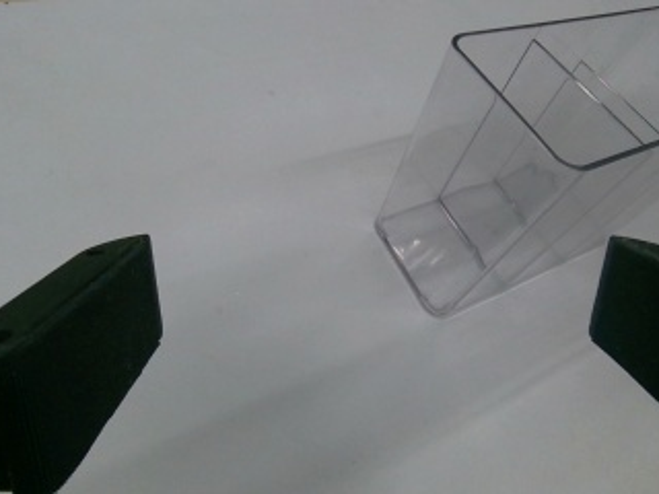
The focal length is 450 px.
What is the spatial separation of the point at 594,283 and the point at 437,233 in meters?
0.109

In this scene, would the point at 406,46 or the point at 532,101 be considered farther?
the point at 406,46

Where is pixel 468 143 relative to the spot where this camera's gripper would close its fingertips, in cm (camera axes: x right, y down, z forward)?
(3.2, -3.6, 3.4)

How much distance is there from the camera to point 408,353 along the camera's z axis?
0.624 ft

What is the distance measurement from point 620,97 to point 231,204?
0.612 ft

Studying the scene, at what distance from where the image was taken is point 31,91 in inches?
9.07

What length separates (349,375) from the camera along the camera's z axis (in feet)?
0.593

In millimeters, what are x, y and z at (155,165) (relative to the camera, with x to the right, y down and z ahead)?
(-84, -39, 219)

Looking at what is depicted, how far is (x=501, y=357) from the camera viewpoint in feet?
0.644

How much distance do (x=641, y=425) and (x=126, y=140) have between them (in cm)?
27.3

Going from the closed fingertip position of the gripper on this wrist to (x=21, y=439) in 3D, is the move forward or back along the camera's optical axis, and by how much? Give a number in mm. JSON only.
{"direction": "back", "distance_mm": 58}

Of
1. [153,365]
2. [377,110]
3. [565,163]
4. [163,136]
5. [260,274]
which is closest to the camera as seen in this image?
[565,163]

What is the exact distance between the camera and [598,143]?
15.3 centimetres

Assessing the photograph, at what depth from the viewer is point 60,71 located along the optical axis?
0.241 metres

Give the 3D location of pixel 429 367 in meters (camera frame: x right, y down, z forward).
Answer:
(0.043, 0.051, 0.188)

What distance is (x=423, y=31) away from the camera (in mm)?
320

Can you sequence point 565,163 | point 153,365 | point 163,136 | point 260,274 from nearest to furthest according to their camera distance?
point 565,163 → point 153,365 → point 260,274 → point 163,136

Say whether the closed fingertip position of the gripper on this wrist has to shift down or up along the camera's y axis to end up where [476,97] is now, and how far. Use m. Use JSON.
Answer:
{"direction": "up", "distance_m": 0.048}

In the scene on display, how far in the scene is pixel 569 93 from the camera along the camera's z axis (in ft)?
0.519

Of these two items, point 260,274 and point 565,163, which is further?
point 260,274

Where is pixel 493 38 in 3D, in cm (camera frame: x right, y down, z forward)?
(5.5, -7.0, 14.8)

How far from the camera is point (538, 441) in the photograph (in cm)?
17.9

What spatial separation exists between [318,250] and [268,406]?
2.90 inches

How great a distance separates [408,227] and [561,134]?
0.071m

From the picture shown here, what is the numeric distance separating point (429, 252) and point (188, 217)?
0.110 metres

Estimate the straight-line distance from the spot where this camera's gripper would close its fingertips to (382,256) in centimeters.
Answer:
10.4
